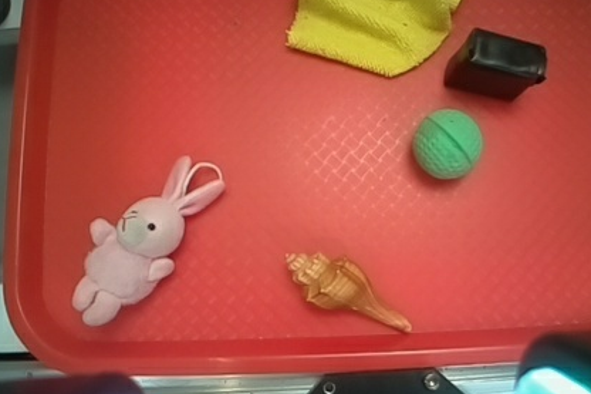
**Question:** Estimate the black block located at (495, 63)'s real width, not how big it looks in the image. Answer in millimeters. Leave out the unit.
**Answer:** 39

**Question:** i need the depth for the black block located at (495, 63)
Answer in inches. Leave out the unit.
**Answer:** 10.9

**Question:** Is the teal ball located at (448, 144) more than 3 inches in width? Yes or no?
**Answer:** no

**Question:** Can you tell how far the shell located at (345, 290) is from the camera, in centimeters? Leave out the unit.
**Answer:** 26.7

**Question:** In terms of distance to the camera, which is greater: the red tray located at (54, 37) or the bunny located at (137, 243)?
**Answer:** red tray

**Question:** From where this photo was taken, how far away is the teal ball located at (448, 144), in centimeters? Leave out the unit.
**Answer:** 27.2

